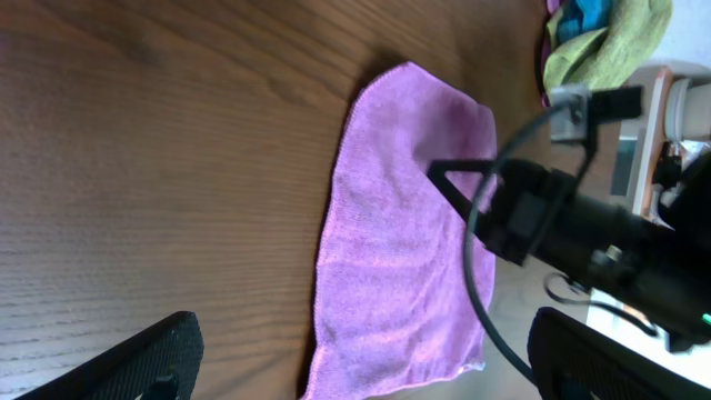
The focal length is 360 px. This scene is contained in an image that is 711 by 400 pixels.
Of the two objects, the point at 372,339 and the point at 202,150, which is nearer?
the point at 202,150

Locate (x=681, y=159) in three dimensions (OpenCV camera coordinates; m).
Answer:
(0.952, -0.121, 1.051)

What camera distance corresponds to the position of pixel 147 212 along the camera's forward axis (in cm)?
19.4

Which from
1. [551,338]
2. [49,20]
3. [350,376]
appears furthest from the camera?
[350,376]

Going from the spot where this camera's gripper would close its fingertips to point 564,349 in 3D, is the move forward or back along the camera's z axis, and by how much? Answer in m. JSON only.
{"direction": "back", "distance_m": 0.022}

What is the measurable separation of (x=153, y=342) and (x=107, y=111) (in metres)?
0.145

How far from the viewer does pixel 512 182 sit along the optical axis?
247mm

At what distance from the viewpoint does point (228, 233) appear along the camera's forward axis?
0.226m

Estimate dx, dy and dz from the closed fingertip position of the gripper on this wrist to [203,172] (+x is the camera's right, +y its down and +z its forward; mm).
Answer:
(-89, -50, 115)

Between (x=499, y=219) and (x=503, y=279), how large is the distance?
11.41 inches

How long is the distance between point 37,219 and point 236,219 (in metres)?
0.095

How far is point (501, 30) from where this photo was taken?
0.407 meters

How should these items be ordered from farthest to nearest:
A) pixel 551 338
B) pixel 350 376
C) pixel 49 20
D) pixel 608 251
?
pixel 350 376 > pixel 608 251 > pixel 49 20 > pixel 551 338

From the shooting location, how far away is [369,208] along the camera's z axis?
30.0cm

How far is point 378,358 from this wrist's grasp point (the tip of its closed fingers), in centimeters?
27.0

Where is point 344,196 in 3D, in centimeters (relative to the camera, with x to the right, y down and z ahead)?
(-1.0, -0.3, 28.0)

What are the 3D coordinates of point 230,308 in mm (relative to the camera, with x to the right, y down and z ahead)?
(-83, 70, 234)

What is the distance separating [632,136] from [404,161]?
3.329 ft

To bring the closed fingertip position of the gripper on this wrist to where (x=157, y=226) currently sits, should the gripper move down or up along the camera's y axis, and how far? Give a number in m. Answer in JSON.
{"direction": "up", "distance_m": 0.020}

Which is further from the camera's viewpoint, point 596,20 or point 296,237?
point 596,20

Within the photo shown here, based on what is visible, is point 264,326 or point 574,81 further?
point 574,81

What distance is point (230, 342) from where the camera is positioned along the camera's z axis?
237mm

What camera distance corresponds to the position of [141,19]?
7.06 inches

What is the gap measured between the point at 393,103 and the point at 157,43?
17.6 cm

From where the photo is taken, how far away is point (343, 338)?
1.000 ft

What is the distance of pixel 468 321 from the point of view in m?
0.442

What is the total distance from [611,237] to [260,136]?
227 mm
